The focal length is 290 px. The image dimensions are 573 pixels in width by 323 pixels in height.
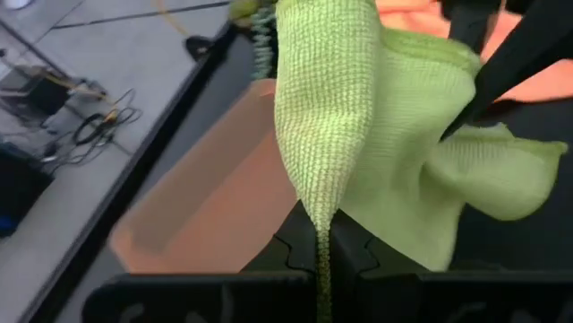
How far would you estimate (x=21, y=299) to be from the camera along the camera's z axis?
163.9cm

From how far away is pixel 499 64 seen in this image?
12.5 cm

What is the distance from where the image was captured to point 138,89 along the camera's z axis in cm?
242.5

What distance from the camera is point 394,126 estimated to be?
110 millimetres

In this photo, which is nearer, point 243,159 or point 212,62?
point 243,159

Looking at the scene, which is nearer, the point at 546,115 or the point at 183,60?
the point at 546,115

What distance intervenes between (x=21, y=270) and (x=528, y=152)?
8.100 feet

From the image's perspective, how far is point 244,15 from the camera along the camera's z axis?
0.466m

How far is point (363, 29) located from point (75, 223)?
2.257 metres

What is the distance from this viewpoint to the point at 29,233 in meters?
1.917

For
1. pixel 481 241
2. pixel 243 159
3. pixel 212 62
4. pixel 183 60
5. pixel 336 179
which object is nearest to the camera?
pixel 336 179

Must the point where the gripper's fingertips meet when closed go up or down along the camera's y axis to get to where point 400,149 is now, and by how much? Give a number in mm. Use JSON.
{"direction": "up", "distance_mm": 25}

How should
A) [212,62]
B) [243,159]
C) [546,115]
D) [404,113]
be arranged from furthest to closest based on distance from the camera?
[212,62], [243,159], [546,115], [404,113]

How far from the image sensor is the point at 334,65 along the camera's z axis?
0.304 ft

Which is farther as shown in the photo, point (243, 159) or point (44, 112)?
point (44, 112)

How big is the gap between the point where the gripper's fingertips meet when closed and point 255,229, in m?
0.228

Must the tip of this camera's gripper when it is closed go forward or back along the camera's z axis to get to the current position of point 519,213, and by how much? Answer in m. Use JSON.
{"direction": "forward", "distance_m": 0.033}

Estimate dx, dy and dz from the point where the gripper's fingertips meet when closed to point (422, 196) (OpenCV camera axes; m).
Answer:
(0.054, -0.004, 0.029)

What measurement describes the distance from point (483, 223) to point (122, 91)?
2844 millimetres

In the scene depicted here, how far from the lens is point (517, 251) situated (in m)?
0.234

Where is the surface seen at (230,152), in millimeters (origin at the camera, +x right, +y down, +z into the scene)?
(-75, -14, 372)

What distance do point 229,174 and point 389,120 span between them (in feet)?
0.964

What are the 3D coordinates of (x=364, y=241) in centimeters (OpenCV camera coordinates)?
(1.9, 1.9, 7.2)

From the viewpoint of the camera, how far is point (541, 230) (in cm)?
23.6

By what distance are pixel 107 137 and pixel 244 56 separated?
2117mm

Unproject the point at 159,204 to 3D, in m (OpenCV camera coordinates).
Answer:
(-0.150, 0.046, 0.335)

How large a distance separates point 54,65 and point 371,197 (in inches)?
134.11
